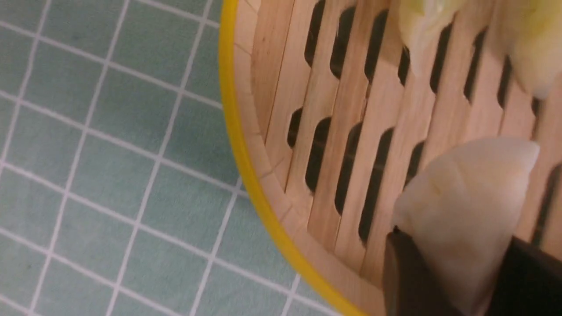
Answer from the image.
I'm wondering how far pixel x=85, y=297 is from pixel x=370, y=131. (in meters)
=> The distance is about 0.200 m.
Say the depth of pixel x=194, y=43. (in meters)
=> 0.227 m.
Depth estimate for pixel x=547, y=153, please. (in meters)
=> Pixel x=547, y=153 sits about 0.172 m away.
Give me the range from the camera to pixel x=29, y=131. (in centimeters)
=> It's 25.0 cm away.
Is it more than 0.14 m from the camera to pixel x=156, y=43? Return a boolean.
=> true
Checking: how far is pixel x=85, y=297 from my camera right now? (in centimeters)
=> It's about 24.7 cm away.
